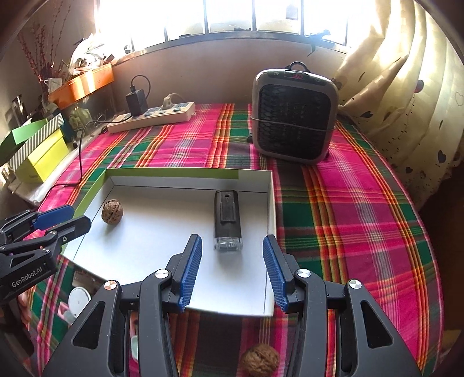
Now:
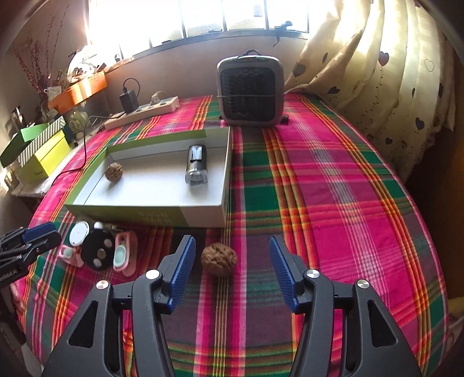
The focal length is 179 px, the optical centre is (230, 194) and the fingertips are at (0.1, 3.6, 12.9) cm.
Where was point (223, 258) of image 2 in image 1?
[269, 365]
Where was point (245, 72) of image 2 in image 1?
[293, 93]
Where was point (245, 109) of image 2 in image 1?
[285, 141]
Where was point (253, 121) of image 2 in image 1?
[293, 156]
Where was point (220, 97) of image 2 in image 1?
[256, 120]
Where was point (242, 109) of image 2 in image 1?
[281, 140]
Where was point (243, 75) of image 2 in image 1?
[289, 97]
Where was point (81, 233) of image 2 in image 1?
[81, 302]
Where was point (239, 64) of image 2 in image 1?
[285, 81]
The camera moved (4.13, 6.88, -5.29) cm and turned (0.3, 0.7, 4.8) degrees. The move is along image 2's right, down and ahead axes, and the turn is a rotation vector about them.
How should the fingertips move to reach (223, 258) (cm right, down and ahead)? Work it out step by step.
Match in image 1: (269, 365)
Lens distortion: too large to triangulate
Depth by eye ≈ 13.2 cm
Right of the camera ≈ -0.5 cm
Down from the camera ≈ 4.9 cm
From the fingertips = (right, down, depth) - fingertips = (-0.5, 4.9, 13.2) - (0.1, 3.6, 12.9) = (-0.6, 1.3, 0.3) cm
If I closed now, would that point be between the fingertips? maybe
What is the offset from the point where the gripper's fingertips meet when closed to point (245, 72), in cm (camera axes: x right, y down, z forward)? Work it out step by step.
Match in image 1: (293, 93)
Lens distortion: too large to triangulate
Depth by eye ≈ 23.7 cm
Right of the camera ≈ 2.4 cm
Down from the camera ≈ -19.7 cm
From the fingertips = (right, down, depth) - fingertips = (2.4, -19.7, 23.7) - (0.1, 3.6, 12.9) = (2.3, -23.3, 10.8) cm
If I closed now, would that point be between the fingertips? no
